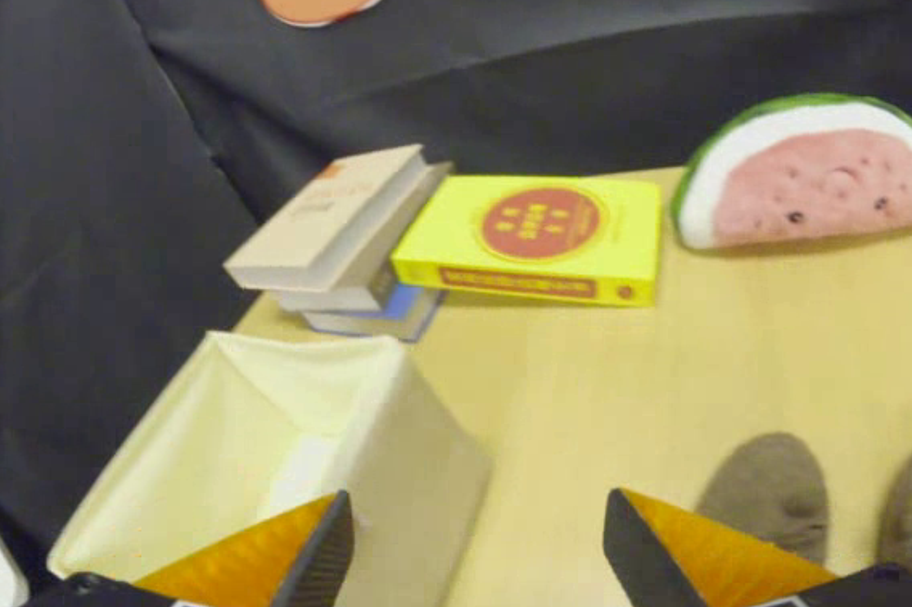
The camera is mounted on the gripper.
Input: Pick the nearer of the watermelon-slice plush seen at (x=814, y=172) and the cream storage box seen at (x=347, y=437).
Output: the cream storage box
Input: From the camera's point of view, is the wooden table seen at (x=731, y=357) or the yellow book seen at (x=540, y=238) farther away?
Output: the yellow book
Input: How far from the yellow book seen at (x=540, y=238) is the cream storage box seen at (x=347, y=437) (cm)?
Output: around 32.9 cm
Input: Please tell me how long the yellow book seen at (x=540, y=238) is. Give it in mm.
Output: around 268 mm
